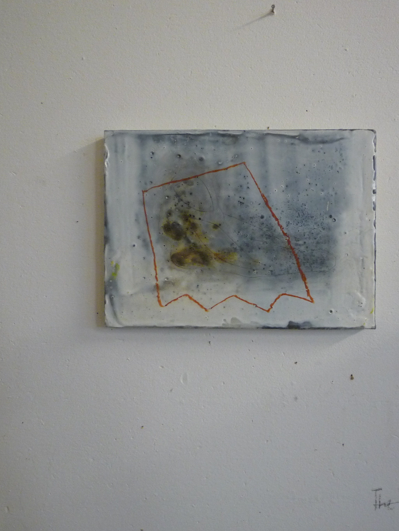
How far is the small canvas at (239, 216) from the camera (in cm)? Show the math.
Endpoints: (103, 233), (374, 231)
Real size ≈ 24.0 cm
Size in the image = √((374 - 103)² + (233 - 231)²) = 271 px
Focal length ≈ 510 px
Distance = focal length × real size / size in the image = 510 × 24.0 / 271 = 45.2 cm
